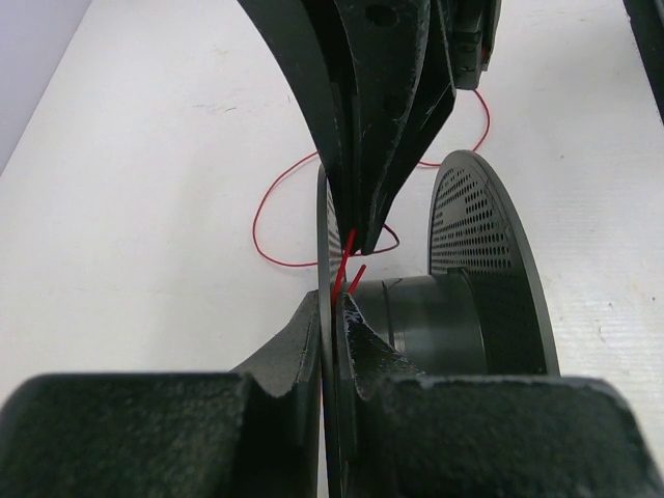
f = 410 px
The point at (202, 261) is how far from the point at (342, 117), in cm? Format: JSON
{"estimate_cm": 29.5}
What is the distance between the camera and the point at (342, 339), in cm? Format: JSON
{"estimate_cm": 9.9}
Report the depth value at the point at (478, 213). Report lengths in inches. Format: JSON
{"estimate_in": 6.8}
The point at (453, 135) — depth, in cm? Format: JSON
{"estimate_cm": 38.3}
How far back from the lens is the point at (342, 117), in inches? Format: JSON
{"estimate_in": 4.4}
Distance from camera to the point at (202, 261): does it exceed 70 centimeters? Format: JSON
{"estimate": false}
